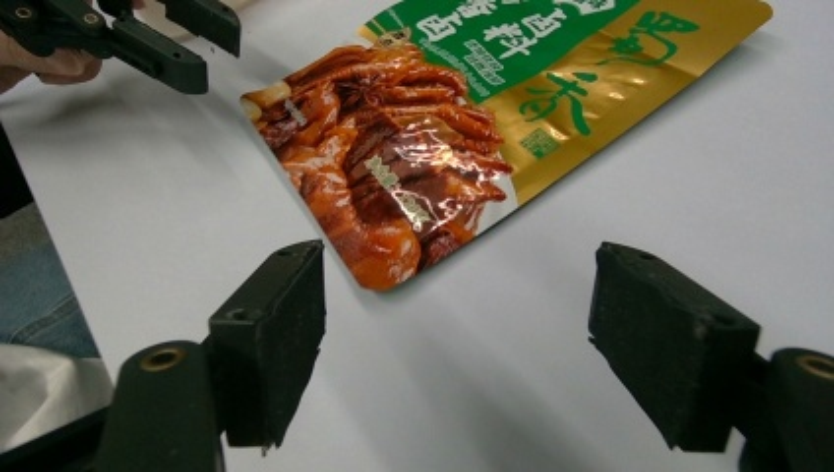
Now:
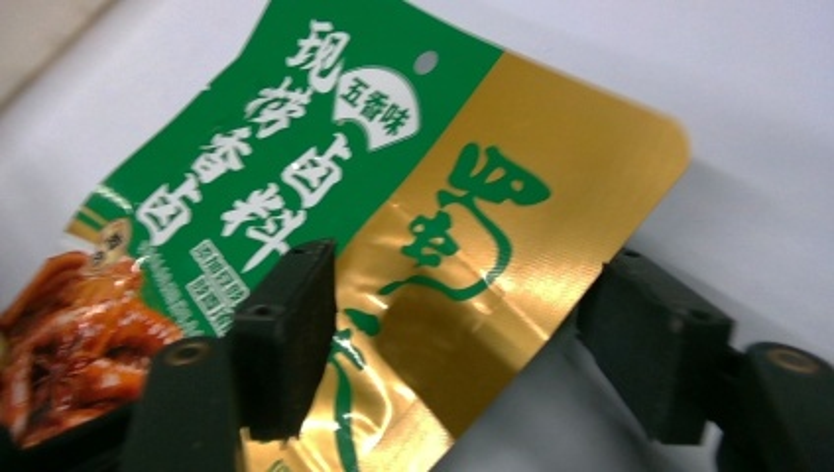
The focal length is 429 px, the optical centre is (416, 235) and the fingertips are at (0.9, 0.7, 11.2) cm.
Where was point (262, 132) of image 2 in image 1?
[504, 2]
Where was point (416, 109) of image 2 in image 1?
out of view
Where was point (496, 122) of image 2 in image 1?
[665, 3]
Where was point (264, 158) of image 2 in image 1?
[507, 12]
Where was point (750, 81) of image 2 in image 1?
out of view
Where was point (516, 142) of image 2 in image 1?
[678, 10]
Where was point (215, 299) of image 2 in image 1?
[482, 66]
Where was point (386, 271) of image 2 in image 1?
[600, 57]
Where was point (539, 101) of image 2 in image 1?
out of view
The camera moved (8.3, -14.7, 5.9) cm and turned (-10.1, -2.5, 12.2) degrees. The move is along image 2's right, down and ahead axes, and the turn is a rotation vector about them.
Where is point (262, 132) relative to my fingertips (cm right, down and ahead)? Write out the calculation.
Match in image 1: (504, 2)
Lens distortion: small
Without the rotation = (504, 2) rotated by (10.1, 2.5, -12.2) degrees = (469, -128)
Shift in y = -128 − 132 = -260 px
Pixels from centre = -128 − 235 = -363 px
Depth = (focal length × move down − pixels from centre × move ahead) ÷ shift = (429 × (-14.7) − (-363) × 5.9) ÷ (-260) = (-6306.3 − (-2141.7)) ÷ (-260) = -4164.6 ÷ (-260) = 16.0 cm
Right of the camera = (x − centre x) × depth ÷ focal length = (262 − 416) × 16.0 ÷ 429 = -5.7 cm
Down from the camera = (y − centre y) × depth ÷ focal length = (132 − 235) × 16.0 ÷ 429 = -3.8 cm
Offset = (right, down, depth) − fingertips = (-5.7, -3.8, 16.0) − (0.9, 0.7, 11.2) = (-6.6, -4.5, 4.8) cm
Between the fingers? no
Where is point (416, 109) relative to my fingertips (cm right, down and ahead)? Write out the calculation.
Match in image 1: out of view, so can't triangulate
Depth ≈ 13.5 cm
Right of the camera = (x − centre x) × depth ÷ focal length = (416 − 416) × 13.5 ÷ 429 = 0.0 cm
Down from the camera = (y − centre y) × depth ÷ focal length = (109 − 235) × 13.5 ÷ 429 = -4.0 cm
Offset = (right, down, depth) − fingertips = (0.0, -4.0, 13.5) − (0.9, 0.7, 11.2) = (-0.9, -4.7, 2.3) cm
Between the fingers? no
